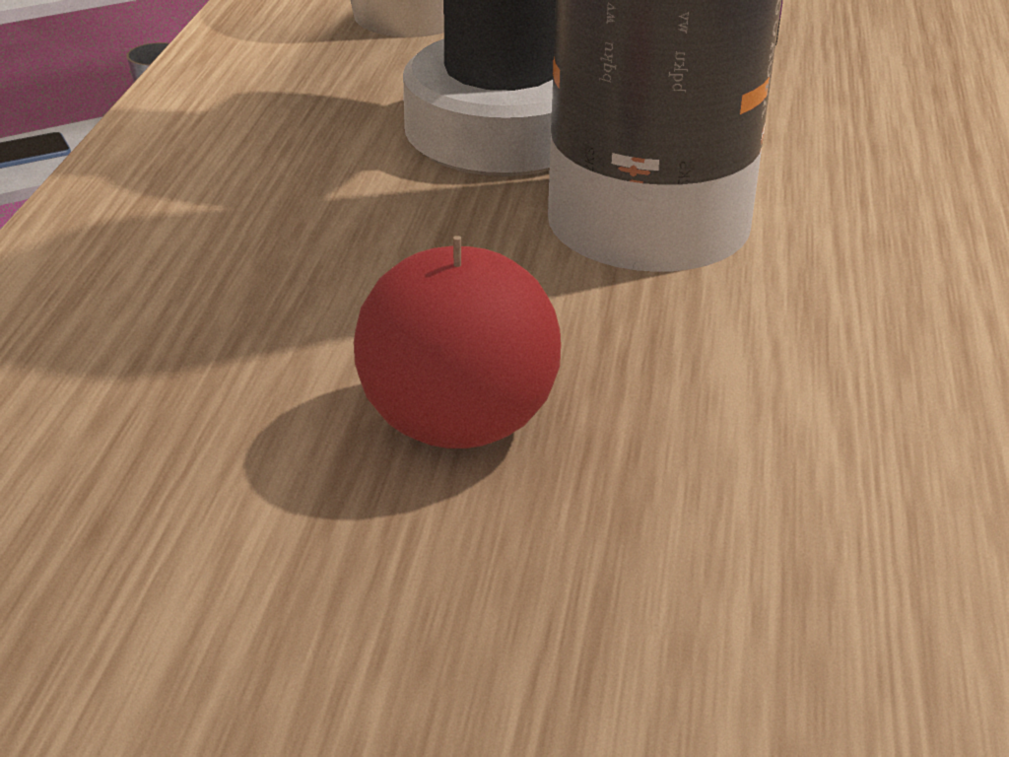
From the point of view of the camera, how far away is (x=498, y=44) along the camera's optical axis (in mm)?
635

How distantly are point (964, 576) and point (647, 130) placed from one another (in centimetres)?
20.9

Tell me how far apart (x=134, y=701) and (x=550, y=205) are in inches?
11.65

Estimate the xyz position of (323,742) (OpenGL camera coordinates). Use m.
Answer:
(-0.049, -0.099, -0.390)

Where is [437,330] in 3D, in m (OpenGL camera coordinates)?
(-0.021, 0.015, -0.453)

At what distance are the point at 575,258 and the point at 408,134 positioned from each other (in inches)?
4.88

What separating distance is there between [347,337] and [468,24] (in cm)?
17.1

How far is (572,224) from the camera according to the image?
596mm

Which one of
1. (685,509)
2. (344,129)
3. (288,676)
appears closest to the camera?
(288,676)

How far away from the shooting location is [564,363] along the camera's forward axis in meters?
0.536

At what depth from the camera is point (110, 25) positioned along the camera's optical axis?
2.561 meters

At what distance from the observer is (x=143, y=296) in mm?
569

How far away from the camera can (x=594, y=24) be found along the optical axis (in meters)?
0.541

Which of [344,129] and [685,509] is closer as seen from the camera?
[685,509]

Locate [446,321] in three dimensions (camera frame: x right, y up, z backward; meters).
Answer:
(-0.018, 0.018, -0.453)

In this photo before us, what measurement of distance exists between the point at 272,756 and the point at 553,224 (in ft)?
0.965

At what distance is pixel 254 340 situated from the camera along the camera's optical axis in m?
0.545

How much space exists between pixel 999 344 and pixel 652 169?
149mm

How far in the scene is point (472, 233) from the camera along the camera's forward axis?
0.613 m

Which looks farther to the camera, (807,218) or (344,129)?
(344,129)

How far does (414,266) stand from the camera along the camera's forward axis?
470mm

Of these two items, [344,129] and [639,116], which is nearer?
[639,116]

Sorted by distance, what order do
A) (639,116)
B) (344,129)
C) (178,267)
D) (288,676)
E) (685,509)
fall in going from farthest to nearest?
(344,129)
(178,267)
(639,116)
(685,509)
(288,676)
